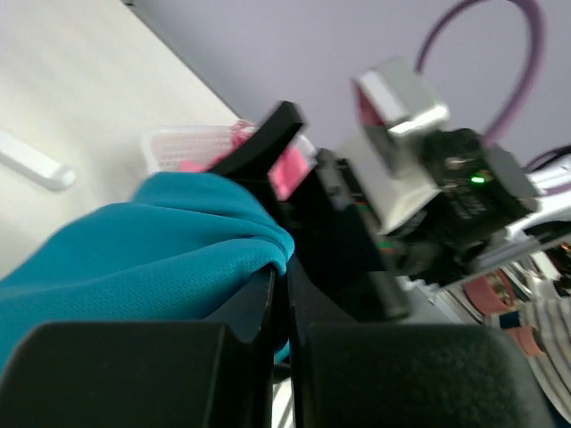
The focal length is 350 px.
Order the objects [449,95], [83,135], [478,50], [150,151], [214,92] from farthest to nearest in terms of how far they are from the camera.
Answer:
[214,92]
[449,95]
[478,50]
[83,135]
[150,151]

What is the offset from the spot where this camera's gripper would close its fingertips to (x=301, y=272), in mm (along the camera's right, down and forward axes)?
(7, -1, -31)

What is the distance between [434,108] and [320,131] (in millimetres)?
677

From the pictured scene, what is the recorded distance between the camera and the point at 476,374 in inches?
1.20

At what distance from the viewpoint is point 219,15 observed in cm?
74.2

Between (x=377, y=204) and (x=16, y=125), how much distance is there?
502mm

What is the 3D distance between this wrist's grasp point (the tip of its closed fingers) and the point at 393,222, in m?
0.07

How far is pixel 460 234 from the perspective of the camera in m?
0.20

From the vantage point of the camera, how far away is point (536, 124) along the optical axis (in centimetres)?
63.9

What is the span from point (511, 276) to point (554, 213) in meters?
0.76

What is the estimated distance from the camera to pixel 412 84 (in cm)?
14.4

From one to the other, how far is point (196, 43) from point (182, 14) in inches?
2.50

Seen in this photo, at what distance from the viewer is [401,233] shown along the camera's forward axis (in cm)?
21.4

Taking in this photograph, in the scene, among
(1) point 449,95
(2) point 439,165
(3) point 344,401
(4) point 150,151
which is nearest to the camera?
(3) point 344,401

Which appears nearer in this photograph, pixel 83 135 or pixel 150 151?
pixel 150 151

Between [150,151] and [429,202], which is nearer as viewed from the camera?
[429,202]

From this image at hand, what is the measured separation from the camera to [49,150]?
18.26 inches

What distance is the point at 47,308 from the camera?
0.11 meters

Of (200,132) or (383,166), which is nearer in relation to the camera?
(383,166)

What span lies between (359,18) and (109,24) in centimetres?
47.9

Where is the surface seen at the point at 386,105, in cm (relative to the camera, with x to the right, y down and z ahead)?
(4.1, -4.6, 14.2)

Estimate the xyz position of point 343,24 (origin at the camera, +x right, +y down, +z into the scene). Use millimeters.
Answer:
(110, -371, 664)

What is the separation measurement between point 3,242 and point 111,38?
0.45 meters

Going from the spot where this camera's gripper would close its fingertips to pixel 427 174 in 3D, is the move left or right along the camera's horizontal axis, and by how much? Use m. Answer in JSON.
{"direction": "right", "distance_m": 0.068}

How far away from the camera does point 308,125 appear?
800 mm

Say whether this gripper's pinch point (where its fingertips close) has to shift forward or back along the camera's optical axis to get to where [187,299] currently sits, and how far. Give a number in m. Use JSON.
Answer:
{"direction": "back", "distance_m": 0.038}

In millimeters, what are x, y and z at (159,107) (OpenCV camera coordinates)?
(-233, -201, 632)
